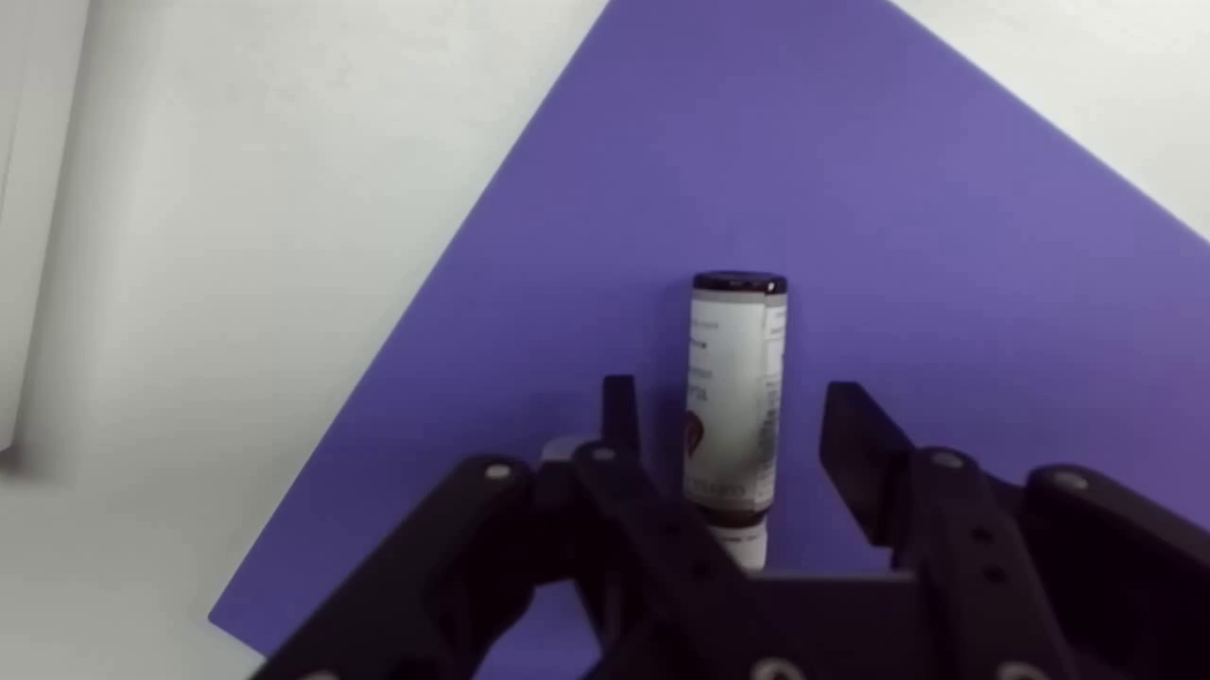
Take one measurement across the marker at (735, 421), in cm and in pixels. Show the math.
Actual size ≈ 2.4 cm
Endpoints: (687, 419), (778, 423)
Apparent size = √((778 - 687)² + (423 - 419)²) = 91 px
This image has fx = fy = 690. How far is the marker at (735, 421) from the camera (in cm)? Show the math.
Depth = focal length × actual size / apparent size = 690 × 2.4 / 91 = 18.2 cm
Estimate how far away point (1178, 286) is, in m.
0.182
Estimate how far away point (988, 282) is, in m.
0.185
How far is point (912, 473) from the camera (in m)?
0.122
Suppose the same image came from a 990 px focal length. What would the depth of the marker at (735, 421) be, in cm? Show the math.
Depth = focal length × actual size / apparent size = 990 × 2.4 / 91 = 26.1 cm
